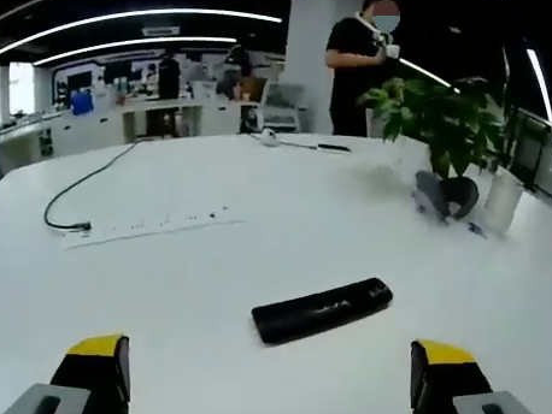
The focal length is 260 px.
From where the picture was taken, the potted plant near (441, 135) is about 455mm away.
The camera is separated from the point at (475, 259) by 336mm.
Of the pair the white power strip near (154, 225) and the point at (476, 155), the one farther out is the point at (476, 155).
